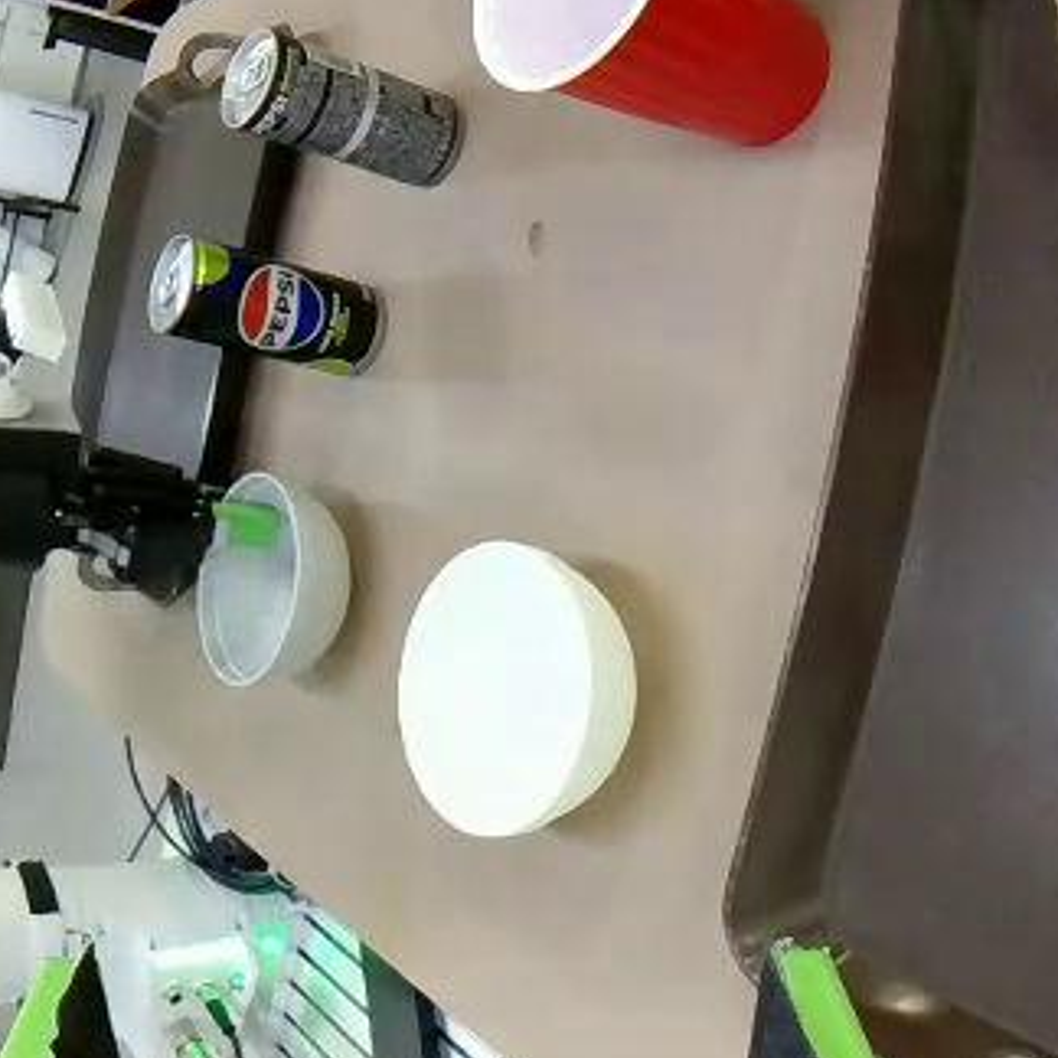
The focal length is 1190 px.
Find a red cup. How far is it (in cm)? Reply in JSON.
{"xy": [638, 47], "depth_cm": 33.1}
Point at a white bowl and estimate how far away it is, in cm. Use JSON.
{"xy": [514, 657], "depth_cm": 45.5}
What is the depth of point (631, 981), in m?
0.440
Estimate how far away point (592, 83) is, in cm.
34.6
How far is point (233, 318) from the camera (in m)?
0.573
